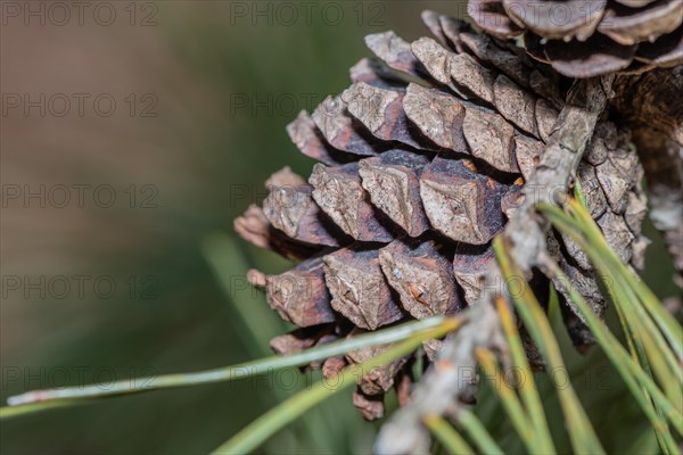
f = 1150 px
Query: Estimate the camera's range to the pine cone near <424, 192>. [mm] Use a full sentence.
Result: Seen from the camera, the pine cone near <424, 192> lies at a depth of 133 millimetres.
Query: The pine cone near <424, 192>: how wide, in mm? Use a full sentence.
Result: A grasp on the pine cone near <424, 192> requires a jaw opening of about 43 millimetres.
